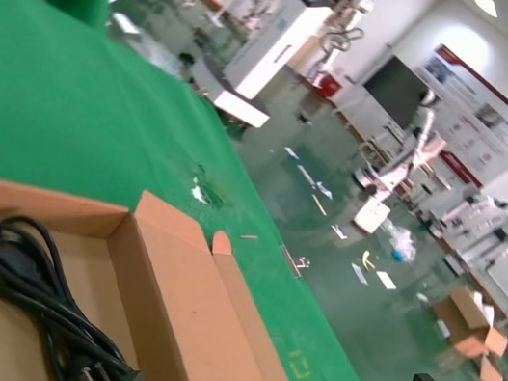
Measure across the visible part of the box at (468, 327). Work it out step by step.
Real size ≈ 41.3 cm
Endpoints: (450, 342), (484, 316)
Apparent size = √((484 − 450)² + (342 − 316)²) = 43 px
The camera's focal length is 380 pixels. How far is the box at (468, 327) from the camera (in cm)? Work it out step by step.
Distance from the camera = focal length × real size / apparent size = 380 × 41.3 / 43 = 365.0 cm
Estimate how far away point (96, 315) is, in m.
0.37
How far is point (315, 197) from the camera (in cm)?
383.9
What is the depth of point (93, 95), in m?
0.63
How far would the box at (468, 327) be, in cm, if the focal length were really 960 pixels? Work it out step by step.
Distance from the camera = focal length × real size / apparent size = 960 × 41.3 / 43 = 922.0 cm
